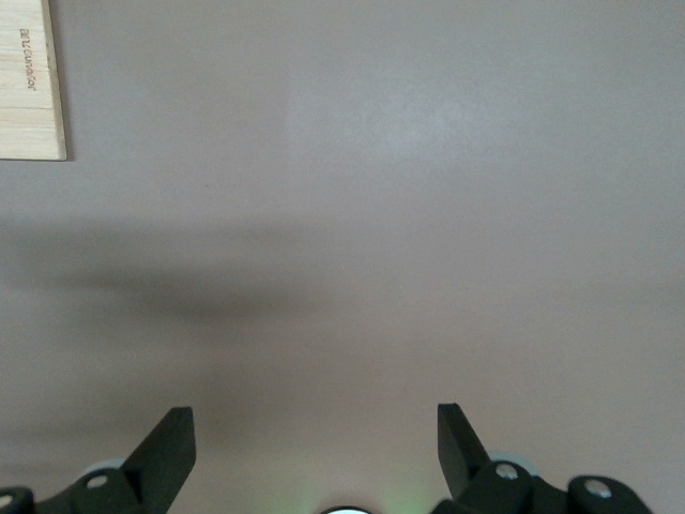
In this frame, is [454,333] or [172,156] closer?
[172,156]

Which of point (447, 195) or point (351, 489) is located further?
point (351, 489)

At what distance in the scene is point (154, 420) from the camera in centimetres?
64.0

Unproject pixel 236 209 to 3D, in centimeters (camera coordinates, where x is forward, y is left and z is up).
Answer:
(57.3, 15.1, 6.8)

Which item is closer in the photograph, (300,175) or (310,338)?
(300,175)

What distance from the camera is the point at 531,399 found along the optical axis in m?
0.643

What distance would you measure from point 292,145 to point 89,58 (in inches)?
11.06

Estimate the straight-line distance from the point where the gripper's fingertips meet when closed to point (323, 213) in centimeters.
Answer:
43.0

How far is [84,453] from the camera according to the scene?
2.138 feet

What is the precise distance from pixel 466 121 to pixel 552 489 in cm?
51.9

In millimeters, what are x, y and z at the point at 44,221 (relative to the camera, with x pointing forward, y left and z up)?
(572, 419, 52)

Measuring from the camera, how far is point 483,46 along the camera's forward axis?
1.745ft

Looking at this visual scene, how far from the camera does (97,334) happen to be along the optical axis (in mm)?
609

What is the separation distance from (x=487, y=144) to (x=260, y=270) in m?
0.359

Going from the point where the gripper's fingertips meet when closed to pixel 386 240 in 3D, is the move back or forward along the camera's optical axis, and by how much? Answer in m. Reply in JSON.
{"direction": "forward", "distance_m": 0.421}

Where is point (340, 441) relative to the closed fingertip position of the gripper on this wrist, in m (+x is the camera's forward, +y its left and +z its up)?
(0.490, -0.004, -0.230)

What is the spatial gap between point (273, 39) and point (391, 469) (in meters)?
0.659

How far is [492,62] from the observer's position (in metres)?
0.536

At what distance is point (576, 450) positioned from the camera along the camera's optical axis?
0.663 m

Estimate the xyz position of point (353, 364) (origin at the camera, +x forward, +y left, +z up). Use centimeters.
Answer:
(62.6, -1.3, -16.0)

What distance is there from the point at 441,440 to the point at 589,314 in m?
0.566

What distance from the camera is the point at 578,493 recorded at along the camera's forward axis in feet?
0.313

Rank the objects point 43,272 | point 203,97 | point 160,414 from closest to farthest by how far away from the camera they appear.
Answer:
1. point 203,97
2. point 43,272
3. point 160,414

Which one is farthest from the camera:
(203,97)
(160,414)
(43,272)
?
(160,414)

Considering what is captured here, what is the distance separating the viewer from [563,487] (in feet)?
2.087

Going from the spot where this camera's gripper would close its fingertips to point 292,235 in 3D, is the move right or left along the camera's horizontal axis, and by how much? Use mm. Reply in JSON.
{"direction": "left", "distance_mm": 63}

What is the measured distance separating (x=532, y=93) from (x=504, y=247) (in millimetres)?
209
